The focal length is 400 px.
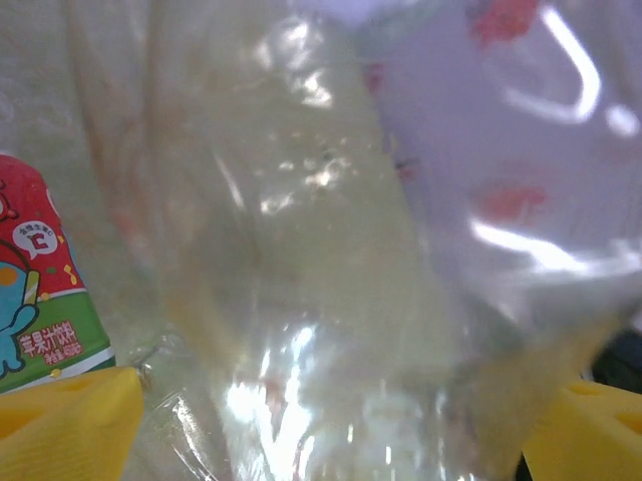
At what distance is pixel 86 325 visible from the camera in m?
0.198

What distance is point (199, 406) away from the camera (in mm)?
280

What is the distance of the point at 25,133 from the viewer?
255 millimetres

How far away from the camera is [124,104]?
32.1cm

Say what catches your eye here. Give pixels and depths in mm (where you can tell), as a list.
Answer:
- green-and-red labelled bottle [35,302]: 181 mm
- clear bottle [331,252]

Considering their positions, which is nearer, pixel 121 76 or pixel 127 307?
pixel 127 307

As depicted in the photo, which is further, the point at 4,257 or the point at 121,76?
the point at 121,76

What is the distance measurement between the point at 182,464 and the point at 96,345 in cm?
12.3

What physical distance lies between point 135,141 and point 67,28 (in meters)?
0.094

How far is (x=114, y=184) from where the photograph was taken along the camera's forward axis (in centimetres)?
29.0

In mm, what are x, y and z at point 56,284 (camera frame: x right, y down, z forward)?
(-129, 21, 191)

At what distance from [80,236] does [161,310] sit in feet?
0.243

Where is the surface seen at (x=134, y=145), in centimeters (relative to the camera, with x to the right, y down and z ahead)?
(-15.2, -7.7, 31.9)

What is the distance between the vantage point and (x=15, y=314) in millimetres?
176

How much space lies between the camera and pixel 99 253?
0.880ft

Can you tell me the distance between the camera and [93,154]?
285 mm

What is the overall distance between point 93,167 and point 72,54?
9.2 centimetres

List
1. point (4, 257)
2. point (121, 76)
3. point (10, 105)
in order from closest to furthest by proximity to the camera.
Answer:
point (4, 257) → point (10, 105) → point (121, 76)
